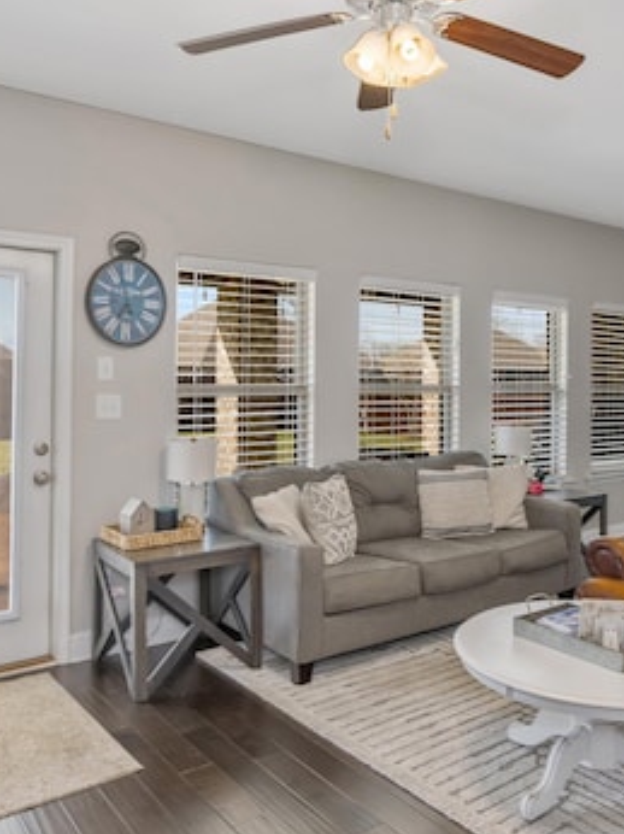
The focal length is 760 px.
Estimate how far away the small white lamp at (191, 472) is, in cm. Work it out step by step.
Edges: (200, 436), (200, 519)
True size ≈ 40.4 cm
Size in pixels = 519 − 436 = 83 px
Distance from the camera = focal length × true size / size in pixels = 760 × 40.4 / 83 = 369.9 cm
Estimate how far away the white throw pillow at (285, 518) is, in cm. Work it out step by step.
Edges: (291, 484), (306, 544)
True size ≈ 30.6 cm
Size in pixels = √((306 − 291)² + (544 − 484)²) = 62 px
Distance from the camera = focal length × true size / size in pixels = 760 × 30.6 / 62 = 375.1 cm
